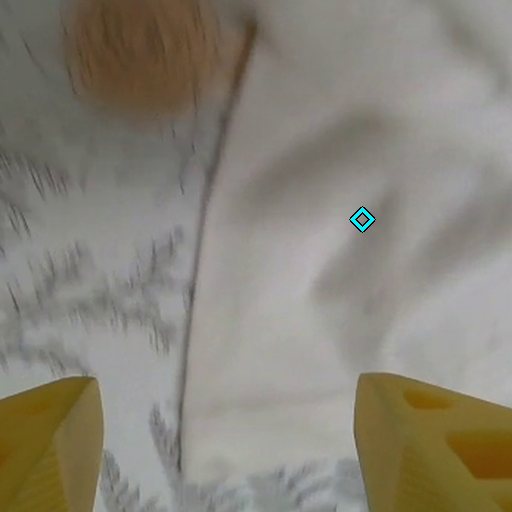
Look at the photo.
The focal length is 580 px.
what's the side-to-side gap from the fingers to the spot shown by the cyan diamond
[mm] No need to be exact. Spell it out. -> right forty millimetres
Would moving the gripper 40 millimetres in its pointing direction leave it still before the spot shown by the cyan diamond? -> yes
